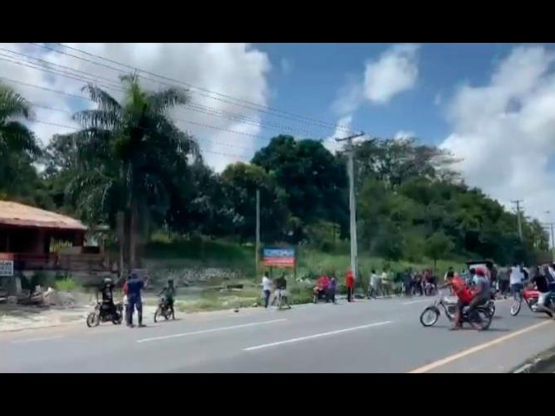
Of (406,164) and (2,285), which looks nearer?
(2,285)

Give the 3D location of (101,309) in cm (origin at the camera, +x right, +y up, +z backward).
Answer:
(-399, -230, -1614)

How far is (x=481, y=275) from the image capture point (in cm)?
1380

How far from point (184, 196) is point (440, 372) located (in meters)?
18.0

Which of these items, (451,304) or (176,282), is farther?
(176,282)

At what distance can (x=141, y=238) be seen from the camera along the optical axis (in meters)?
24.5

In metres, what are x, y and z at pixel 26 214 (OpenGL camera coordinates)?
(-8.17, -0.20, -23.16)

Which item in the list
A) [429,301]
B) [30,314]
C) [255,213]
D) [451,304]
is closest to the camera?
[451,304]

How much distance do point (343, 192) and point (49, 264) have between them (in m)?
15.3

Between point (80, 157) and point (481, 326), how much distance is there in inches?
596

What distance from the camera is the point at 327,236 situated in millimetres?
31829

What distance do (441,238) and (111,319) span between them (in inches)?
386

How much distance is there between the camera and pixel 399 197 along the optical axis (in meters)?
25.7

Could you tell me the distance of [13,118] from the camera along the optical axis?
20526 mm

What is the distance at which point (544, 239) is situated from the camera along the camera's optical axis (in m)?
18.4

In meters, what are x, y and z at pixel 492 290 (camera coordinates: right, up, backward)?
(4.34, -1.67, -14.40)

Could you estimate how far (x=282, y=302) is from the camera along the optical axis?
21.8 metres

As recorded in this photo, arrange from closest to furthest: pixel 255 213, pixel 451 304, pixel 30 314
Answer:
pixel 451 304
pixel 30 314
pixel 255 213

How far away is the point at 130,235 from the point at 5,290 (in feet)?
18.8

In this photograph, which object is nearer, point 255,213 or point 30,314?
point 30,314

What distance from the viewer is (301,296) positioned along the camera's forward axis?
2469cm

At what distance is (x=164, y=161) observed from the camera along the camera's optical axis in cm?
2402

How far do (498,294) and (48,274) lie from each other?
505 inches
